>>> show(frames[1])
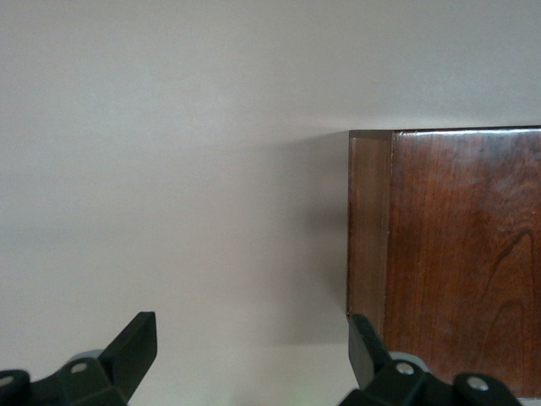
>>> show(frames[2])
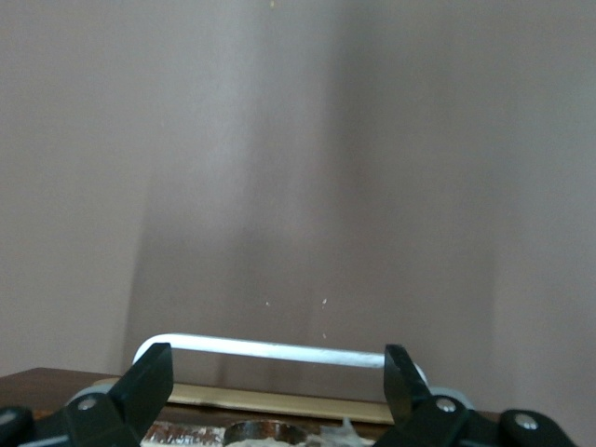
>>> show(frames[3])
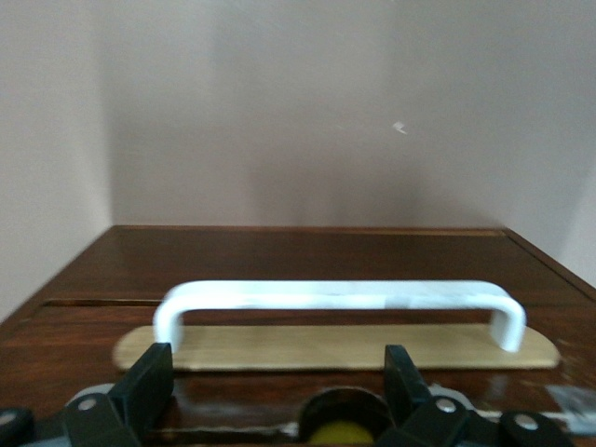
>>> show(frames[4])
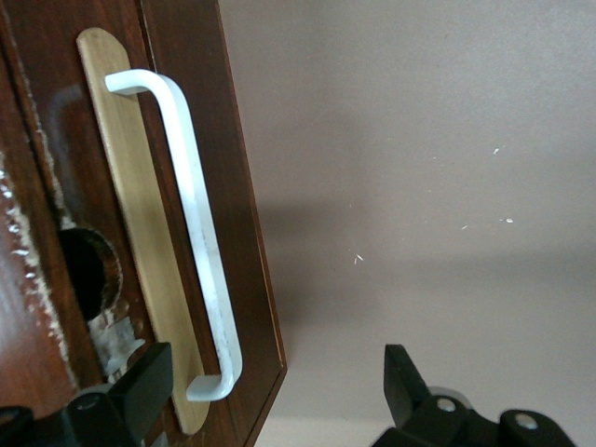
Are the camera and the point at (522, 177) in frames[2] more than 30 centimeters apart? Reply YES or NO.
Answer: YES.
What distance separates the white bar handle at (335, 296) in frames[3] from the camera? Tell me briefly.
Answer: Roughly 15.1 centimeters from the viewpoint.
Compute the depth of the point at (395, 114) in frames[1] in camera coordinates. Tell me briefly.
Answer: Approximately 54.8 centimeters.
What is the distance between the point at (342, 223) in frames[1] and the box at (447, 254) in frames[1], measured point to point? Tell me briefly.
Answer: I'd say 22.8 centimeters.
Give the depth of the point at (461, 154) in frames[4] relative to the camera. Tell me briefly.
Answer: Looks like 27.2 centimeters.
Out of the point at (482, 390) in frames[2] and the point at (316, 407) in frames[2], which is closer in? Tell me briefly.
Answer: The point at (316, 407) in frames[2].
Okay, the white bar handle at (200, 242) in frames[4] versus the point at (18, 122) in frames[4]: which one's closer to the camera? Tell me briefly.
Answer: The point at (18, 122) in frames[4] is closer.
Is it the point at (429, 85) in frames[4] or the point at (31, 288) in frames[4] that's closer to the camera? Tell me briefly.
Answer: Should be the point at (31, 288) in frames[4].
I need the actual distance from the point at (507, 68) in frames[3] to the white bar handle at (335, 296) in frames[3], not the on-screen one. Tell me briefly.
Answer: They're about 23.0 centimeters apart.
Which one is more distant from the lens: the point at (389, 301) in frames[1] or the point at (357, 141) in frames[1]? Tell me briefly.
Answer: The point at (357, 141) in frames[1] is the farther one.
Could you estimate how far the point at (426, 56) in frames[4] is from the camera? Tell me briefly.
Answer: About 26.2 centimeters from the camera.
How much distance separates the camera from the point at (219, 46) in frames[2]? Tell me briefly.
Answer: Depth: 37.3 centimeters.
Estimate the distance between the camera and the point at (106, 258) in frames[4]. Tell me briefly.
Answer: 14.9 centimeters or so.
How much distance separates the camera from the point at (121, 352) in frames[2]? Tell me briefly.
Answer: I'd estimate 33.6 centimeters.
